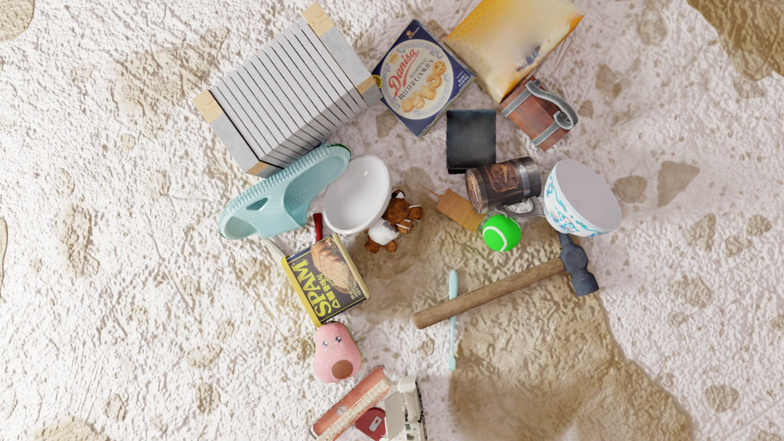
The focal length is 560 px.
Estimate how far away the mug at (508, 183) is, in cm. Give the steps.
Edges: (466, 186), (542, 186)
Actual size parallel to the image plane ~ 12.9 cm
Size in pixels = 542 - 466 = 76 px
Distance from the camera = focal length * actual size / size in pixels = 560 * 12.9 / 76 = 95.1 cm
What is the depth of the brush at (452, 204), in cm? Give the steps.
Edges: (418, 183), (480, 223)
Actual size parallel to the image plane ~ 13.2 cm
Size in pixels = sqrt((480 - 418)**2 + (223 - 183)**2) = 74 px
Distance from the camera = focal length * actual size / size in pixels = 560 * 13.2 / 74 = 99.9 cm
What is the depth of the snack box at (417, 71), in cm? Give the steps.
Edges: (446, 45), (389, 109)
Actual size parallel to the image plane ~ 14.8 cm
Size in pixels = sqrt((446 - 389)**2 + (109 - 45)**2) = 86 px
Distance from the camera = focal length * actual size / size in pixels = 560 * 14.8 / 86 = 96.4 cm
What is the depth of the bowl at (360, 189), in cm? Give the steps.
Edges: (356, 157), (356, 233)
Actual size parallel to the image plane ~ 13.4 cm
Size in pixels = 233 - 157 = 76 px
Distance from the camera = focal length * actual size / size in pixels = 560 * 13.4 / 76 = 98.7 cm
